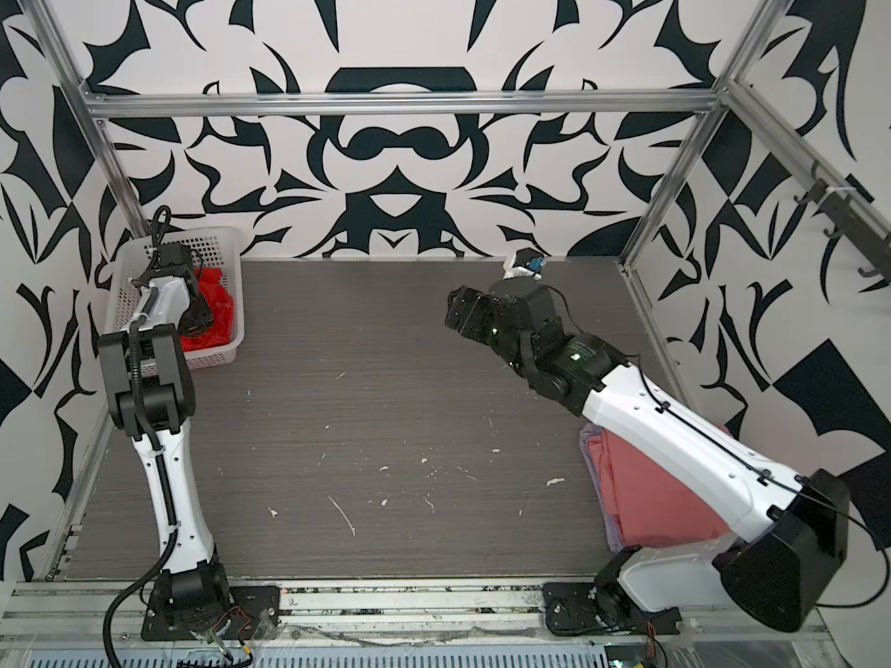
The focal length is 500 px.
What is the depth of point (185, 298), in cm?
80.3
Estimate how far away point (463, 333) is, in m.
0.697
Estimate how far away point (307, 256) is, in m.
1.276
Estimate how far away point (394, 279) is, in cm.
124.3
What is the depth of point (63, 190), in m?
0.921
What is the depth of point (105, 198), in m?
1.051
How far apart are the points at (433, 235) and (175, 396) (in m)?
0.781
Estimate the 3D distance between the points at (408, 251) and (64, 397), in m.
0.809
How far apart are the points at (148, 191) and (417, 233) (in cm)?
63.1
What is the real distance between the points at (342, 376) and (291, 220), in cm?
41.0
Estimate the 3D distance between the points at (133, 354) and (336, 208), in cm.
69.4
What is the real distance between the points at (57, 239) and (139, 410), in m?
0.519
